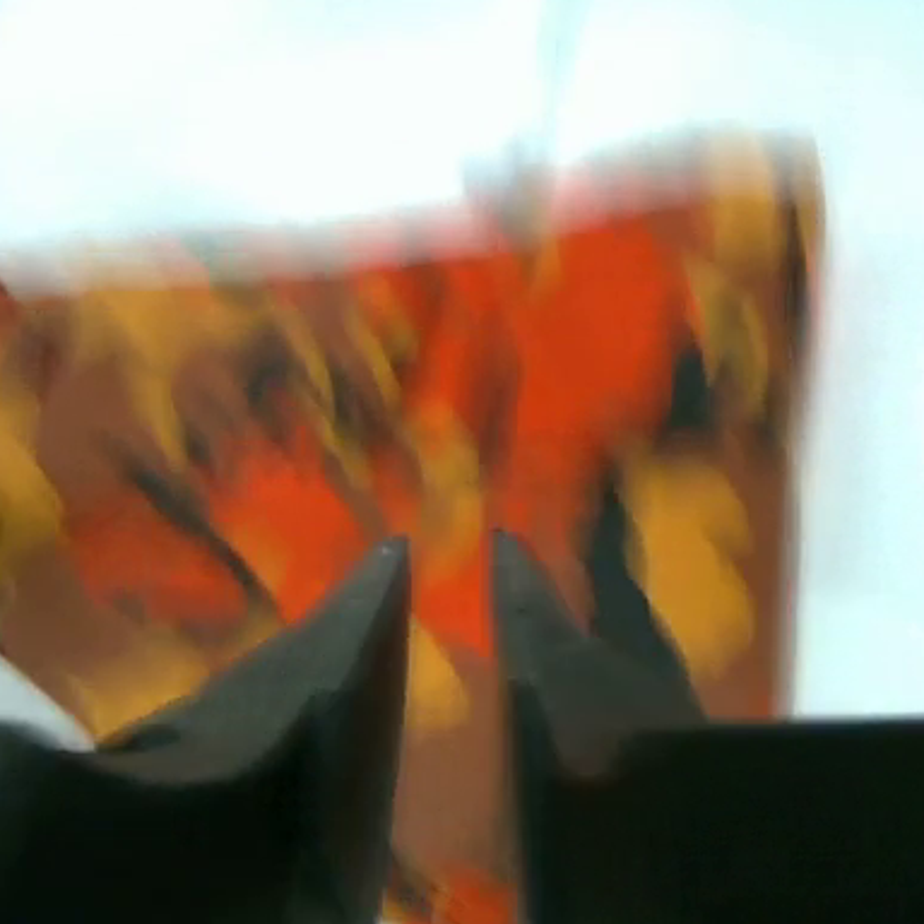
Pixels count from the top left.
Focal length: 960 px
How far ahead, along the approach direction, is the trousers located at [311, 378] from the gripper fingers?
approx. 19.5 centimeters
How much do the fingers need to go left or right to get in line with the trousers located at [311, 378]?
left 6.6 centimeters
